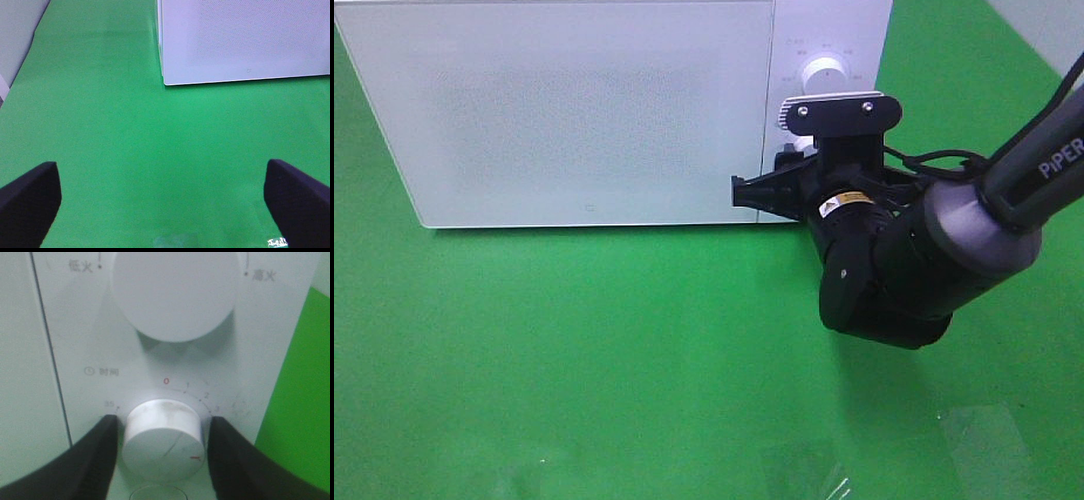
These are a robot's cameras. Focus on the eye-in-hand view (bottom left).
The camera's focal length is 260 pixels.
Operator: I need the distance between the fingertips and the larger power dial seen at (x=175, y=294).
(A) 70 mm (B) 107 mm
Robot: (A) 70 mm
